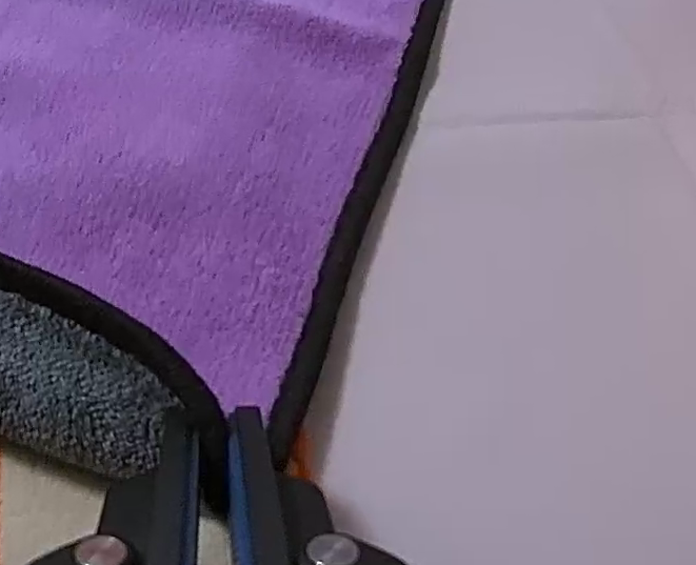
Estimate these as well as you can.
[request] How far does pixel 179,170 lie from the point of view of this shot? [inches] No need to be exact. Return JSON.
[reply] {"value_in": 7}
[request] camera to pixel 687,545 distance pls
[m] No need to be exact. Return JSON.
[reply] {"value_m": 0.15}
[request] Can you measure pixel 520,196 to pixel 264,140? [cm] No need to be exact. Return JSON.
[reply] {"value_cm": 8}
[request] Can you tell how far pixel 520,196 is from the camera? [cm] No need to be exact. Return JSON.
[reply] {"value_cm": 19}
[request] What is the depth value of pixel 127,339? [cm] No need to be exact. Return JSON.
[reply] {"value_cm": 12}
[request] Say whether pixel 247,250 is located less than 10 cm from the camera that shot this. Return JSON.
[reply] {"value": false}
